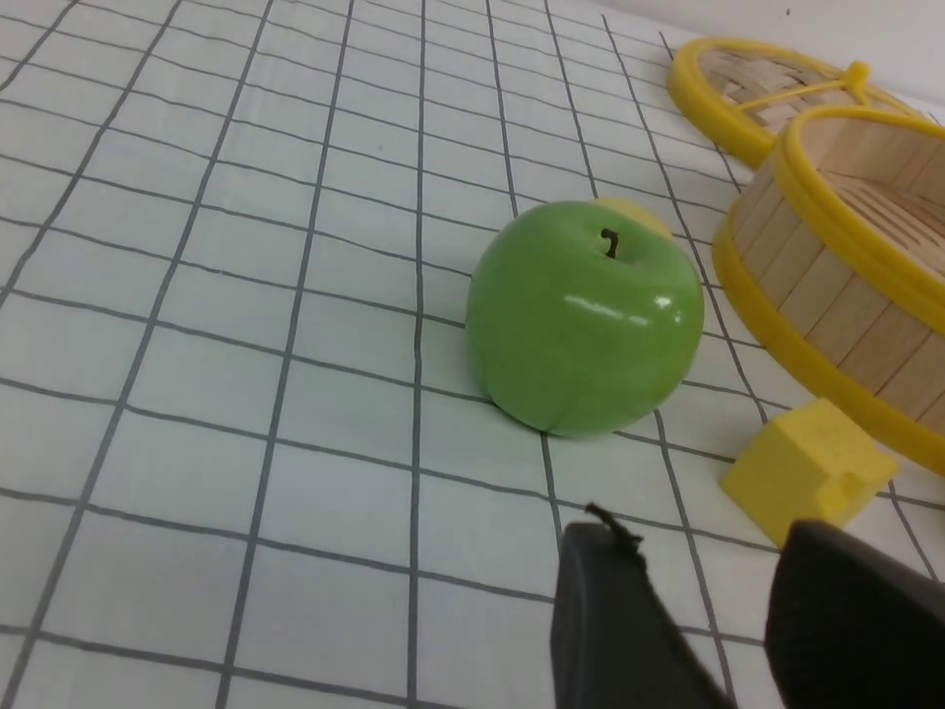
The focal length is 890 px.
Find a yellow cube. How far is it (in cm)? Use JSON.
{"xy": [804, 474], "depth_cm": 30.4}
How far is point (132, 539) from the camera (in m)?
0.25
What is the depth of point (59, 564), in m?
0.24
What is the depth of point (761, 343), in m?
0.41
